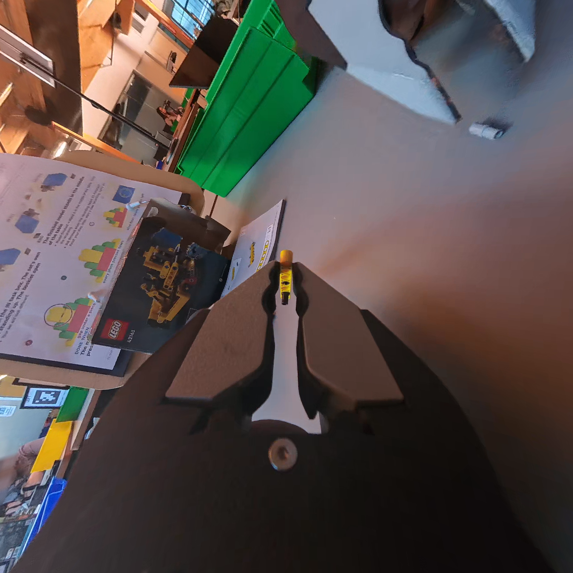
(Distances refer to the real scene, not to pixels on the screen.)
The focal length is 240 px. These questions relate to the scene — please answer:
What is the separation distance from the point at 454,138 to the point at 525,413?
0.14 metres

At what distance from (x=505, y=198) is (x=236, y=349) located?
0.14 metres

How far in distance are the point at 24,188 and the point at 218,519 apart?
0.52 meters

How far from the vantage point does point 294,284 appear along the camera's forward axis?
0.12 meters

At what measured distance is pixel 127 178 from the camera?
38.8 centimetres

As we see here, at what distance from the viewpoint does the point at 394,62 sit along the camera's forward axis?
0.383 ft

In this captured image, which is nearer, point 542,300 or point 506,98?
point 542,300

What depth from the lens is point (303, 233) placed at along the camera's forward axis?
0.23 metres

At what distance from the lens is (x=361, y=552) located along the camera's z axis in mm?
38

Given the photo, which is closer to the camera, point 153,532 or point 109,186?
point 153,532

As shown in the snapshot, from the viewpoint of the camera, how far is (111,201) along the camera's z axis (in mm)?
370

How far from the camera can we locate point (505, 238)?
106 mm

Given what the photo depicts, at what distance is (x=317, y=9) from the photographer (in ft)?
0.42

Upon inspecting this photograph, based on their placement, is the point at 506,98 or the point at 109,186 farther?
the point at 109,186

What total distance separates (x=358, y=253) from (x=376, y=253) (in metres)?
0.01

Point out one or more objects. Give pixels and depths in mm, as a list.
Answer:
- dark Lego box (161, 279): 280 mm
- printed sheet (55, 263): 326 mm
- yellow Lego beam (285, 275): 140 mm
- open instruction booklet (258, 248): 287 mm

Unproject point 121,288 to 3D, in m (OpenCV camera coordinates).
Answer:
(-0.173, 0.002, 0.253)

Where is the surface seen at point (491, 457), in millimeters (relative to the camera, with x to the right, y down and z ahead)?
(74, 62, 87)
